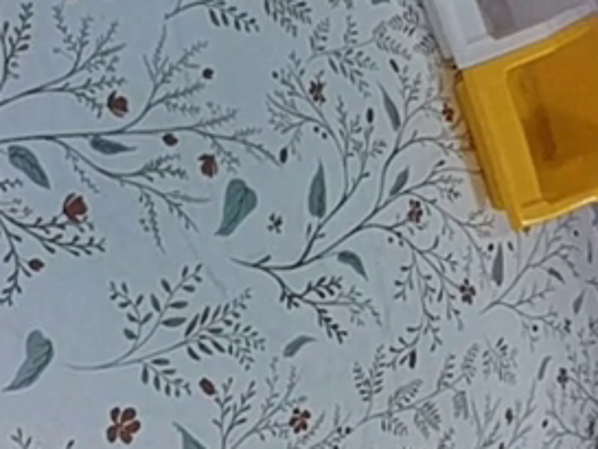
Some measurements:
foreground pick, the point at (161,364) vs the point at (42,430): The point at (42,430)
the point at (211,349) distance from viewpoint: 34.3 cm
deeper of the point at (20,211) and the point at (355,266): The point at (355,266)
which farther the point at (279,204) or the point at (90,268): The point at (279,204)
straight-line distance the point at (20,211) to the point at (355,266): 20.2 cm
